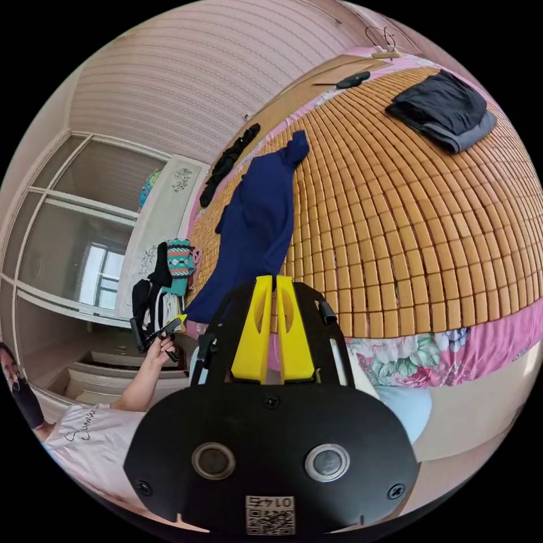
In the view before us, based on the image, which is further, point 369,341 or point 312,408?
point 369,341

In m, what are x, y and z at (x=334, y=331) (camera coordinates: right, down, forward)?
(0.031, 0.027, 0.074)

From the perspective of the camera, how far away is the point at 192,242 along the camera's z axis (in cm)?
111.4

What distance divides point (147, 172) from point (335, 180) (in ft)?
6.91

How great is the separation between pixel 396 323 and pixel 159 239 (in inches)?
60.73

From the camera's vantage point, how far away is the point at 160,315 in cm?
77.5

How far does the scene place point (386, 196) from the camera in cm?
20.4

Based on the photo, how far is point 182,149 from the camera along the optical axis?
1.26 meters

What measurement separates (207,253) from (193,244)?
1.287 feet

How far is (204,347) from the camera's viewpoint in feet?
0.21

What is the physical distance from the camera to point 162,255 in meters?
0.74

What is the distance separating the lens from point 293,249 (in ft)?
1.11

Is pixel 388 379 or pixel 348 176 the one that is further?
pixel 348 176

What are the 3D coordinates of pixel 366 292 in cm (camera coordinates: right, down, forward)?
(14.1, 2.2, 21.4)

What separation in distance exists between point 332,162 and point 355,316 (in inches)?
13.45

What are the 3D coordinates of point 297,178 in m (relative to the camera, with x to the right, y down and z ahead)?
(0.067, -0.269, 0.380)

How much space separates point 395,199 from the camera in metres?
0.19

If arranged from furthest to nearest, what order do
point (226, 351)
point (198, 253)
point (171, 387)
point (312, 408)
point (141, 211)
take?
point (171, 387) > point (141, 211) > point (198, 253) > point (226, 351) > point (312, 408)

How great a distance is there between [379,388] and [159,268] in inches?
39.91

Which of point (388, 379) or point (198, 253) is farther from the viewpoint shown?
point (198, 253)

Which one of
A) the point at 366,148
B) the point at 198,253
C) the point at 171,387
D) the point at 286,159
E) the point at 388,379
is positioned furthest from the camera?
the point at 171,387

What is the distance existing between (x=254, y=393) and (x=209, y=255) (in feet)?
2.48

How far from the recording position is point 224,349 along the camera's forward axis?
6.6cm
